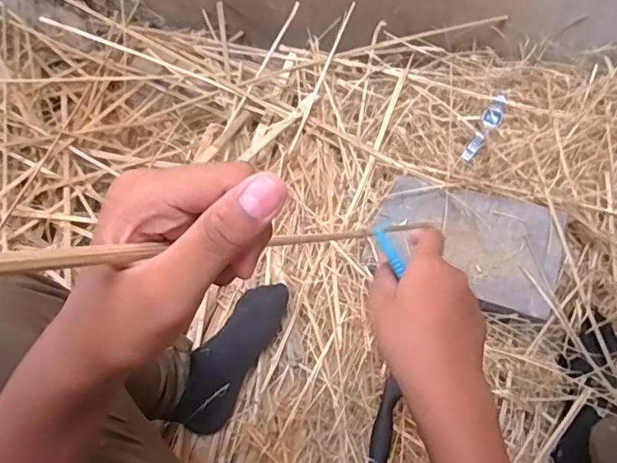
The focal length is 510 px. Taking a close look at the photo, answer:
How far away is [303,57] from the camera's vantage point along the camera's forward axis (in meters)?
1.109

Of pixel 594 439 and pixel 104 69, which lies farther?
pixel 104 69

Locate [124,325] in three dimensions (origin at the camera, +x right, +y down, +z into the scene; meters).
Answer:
(-0.075, 0.038, 0.208)

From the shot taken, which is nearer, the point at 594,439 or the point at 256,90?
the point at 594,439

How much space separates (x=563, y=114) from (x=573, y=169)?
94mm

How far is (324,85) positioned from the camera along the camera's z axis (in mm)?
1010

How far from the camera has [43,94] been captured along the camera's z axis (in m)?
1.097

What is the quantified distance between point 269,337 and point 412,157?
16.13 inches

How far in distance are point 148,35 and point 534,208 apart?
38.46 inches

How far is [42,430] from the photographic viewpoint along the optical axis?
26.0cm

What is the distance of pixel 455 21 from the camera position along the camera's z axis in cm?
96.4

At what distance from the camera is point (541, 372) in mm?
729

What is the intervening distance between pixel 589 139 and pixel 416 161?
0.927 ft

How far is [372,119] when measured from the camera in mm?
968

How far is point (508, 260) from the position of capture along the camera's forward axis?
2.452 feet

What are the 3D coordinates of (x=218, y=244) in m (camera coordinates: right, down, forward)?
(-0.035, 0.005, 0.198)

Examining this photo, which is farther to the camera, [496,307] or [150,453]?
[496,307]

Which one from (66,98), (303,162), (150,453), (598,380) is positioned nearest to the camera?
(150,453)

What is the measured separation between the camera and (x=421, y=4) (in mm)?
968

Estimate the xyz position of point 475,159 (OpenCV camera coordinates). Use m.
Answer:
(0.288, -0.125, 0.883)

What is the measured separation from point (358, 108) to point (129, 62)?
22.78 inches

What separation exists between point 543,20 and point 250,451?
2.869 ft

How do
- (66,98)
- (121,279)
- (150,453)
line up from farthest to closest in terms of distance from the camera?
(66,98) → (150,453) → (121,279)
